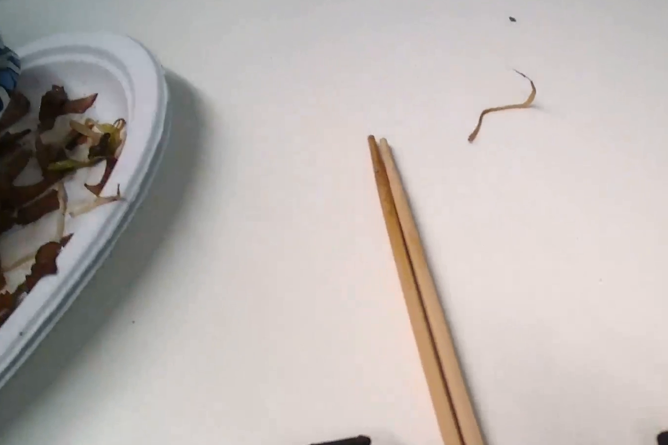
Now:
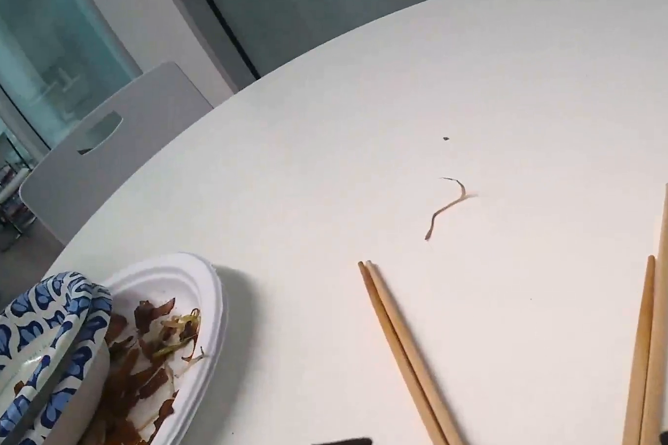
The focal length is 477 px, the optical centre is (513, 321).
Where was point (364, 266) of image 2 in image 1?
[375, 143]
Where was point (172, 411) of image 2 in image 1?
[57, 265]
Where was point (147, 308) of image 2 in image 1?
[59, 97]
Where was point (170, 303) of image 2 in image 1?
[89, 99]
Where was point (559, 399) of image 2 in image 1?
[617, 429]
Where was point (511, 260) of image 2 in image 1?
[577, 214]
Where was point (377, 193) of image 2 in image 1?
[407, 50]
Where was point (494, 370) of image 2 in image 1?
[537, 360]
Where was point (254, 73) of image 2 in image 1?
out of view
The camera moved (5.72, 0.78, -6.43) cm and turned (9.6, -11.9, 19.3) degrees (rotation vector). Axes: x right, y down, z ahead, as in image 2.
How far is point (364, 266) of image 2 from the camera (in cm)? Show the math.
Same point in image 1: (375, 143)
Lens distortion: small
Corrected for the turn = (375, 143) rotated by (-9.6, 11.9, -19.3) degrees = (446, 269)
Parallax in x = 446 - 364 = 82 px
Pixels from centre = 446 - 513 = -67 px
Depth = (focal length * move right - pixels from centre * move ahead) / parallax = (477 * 5.72 - (-67) * (-6.43)) / 82 = (2728.44 - 430.81) / 82 = 2297.63 / 82 = 28.0 cm
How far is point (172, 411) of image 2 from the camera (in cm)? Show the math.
Same point in image 1: (57, 265)
Lens distortion: too large to triangulate
Depth ≈ 22.3 cm
